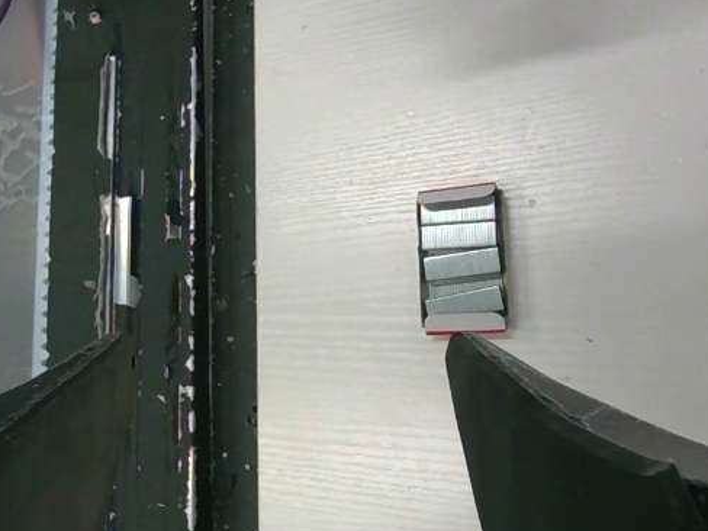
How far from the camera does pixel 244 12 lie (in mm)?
383

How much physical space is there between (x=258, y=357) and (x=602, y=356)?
0.577 feet

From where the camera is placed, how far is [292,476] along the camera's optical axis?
0.336m

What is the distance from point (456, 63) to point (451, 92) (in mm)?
16

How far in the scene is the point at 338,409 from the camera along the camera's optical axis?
1.089 feet

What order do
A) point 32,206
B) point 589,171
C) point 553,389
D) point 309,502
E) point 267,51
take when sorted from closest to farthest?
point 553,389 < point 589,171 < point 309,502 < point 267,51 < point 32,206

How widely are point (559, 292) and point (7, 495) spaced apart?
26.7 cm

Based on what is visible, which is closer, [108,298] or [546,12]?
[546,12]

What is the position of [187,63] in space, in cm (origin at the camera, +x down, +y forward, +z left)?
(-12.7, 38.8, 10.5)

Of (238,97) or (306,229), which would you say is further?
(238,97)

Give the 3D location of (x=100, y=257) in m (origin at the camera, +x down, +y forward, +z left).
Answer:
(-0.005, 0.387, 0.162)

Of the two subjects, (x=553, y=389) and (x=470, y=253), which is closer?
(x=553, y=389)

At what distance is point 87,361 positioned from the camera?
0.374ft

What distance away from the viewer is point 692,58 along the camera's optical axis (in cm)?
29.8

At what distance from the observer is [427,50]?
34.0 centimetres

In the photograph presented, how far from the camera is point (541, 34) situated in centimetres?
32.1

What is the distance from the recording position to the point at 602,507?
7.7 cm

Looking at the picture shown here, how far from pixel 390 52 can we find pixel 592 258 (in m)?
0.152

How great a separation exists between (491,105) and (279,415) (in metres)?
0.198

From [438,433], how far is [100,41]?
0.331m

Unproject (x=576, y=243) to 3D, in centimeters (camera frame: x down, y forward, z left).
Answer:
(-1.0, 30.5, -10.3)

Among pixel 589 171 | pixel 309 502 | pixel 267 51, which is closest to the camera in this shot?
pixel 589 171

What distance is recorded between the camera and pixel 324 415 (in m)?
0.334
